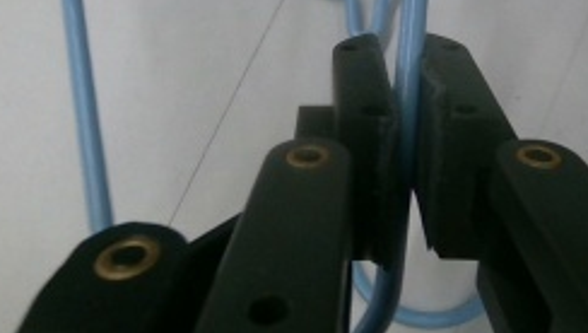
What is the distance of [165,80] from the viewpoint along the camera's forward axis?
0.181 m

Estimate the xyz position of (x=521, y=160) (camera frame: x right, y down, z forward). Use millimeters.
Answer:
(34, -1, 74)

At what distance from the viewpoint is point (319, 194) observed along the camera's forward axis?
0.238ft

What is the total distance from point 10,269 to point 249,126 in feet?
0.308

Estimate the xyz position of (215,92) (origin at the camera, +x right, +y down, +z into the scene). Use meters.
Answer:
(-0.025, -0.024, 0.175)

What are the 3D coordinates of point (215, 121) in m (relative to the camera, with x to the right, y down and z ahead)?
(-0.025, -0.015, 0.173)

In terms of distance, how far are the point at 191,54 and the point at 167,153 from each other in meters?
0.034

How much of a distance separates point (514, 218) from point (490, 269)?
0.58 inches

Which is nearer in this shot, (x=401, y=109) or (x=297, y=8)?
(x=401, y=109)

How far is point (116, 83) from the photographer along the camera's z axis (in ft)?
0.615

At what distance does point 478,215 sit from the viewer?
8.5 cm

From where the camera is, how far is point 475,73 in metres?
0.095

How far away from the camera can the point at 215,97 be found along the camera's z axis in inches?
6.86

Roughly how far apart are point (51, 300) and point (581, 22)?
0.145 metres

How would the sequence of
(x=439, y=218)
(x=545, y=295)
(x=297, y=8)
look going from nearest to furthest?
(x=545, y=295) → (x=439, y=218) → (x=297, y=8)

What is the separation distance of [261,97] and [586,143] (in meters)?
0.098

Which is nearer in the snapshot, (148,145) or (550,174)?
(550,174)

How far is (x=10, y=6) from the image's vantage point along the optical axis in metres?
0.208

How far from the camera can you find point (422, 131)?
0.093m

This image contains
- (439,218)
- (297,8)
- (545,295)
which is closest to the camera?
(545,295)

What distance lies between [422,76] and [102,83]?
0.129 meters

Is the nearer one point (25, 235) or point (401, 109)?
point (401, 109)

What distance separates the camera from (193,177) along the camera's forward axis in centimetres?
17.2
